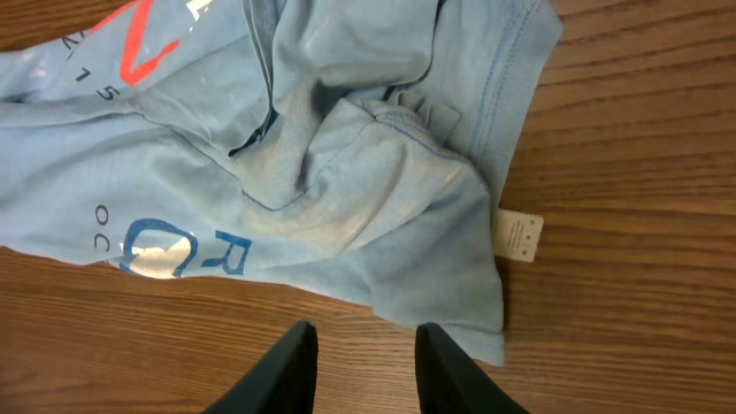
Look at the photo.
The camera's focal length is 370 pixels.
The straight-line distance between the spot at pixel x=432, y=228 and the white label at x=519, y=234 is 4.8 cm.
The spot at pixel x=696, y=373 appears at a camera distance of 19.2 cm.
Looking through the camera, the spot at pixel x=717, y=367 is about 18.8 cm away.
